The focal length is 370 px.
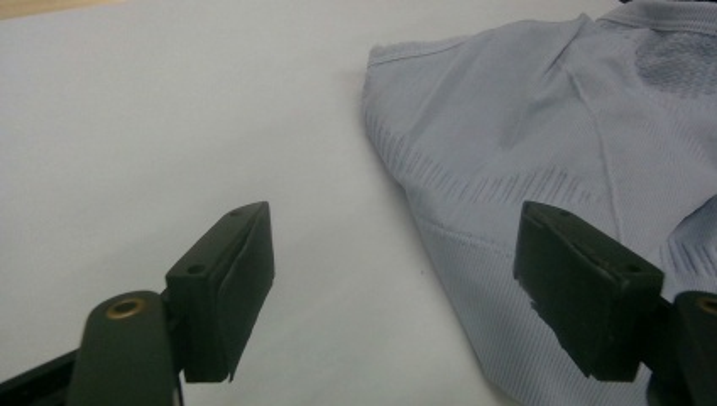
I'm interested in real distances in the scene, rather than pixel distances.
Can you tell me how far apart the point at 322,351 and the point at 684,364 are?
0.12m

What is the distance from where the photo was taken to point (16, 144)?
7.08 inches

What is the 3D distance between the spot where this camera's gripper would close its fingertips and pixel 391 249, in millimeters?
76

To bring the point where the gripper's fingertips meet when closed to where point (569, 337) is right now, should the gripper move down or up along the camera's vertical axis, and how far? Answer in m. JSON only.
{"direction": "down", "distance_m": 0.020}

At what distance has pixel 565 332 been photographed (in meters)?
0.08

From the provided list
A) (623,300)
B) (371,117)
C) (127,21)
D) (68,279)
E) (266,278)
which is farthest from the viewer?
(127,21)

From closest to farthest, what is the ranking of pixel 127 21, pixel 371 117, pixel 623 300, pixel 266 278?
pixel 623 300 < pixel 266 278 < pixel 371 117 < pixel 127 21

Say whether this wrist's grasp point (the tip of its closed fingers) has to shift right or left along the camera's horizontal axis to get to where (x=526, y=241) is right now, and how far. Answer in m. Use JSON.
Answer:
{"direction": "right", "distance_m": 0.032}

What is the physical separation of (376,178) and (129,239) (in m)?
0.13

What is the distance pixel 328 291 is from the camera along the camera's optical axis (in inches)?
6.67

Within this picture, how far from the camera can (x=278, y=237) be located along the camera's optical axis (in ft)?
0.59

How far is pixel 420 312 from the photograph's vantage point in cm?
17.2

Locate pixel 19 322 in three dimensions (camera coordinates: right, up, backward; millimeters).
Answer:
(-131, -46, -141)

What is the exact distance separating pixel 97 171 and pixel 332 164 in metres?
0.12

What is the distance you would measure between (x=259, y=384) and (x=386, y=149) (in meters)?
0.13

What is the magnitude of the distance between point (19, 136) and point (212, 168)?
0.310 feet

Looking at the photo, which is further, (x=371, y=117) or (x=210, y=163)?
(x=371, y=117)

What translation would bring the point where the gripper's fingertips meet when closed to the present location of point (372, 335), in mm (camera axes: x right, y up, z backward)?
(-3, -51, -49)

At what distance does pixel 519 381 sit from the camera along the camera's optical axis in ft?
0.51

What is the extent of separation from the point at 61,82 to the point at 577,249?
0.856 feet

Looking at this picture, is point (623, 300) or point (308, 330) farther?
point (308, 330)

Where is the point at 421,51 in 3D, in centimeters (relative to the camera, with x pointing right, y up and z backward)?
(3.9, 9.4, -22.8)

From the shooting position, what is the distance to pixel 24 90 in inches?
7.77

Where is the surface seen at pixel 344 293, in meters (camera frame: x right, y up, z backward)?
(-0.007, -0.042, -0.170)

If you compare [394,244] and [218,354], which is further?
[394,244]

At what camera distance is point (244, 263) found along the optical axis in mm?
80

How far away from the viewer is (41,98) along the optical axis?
19.6cm
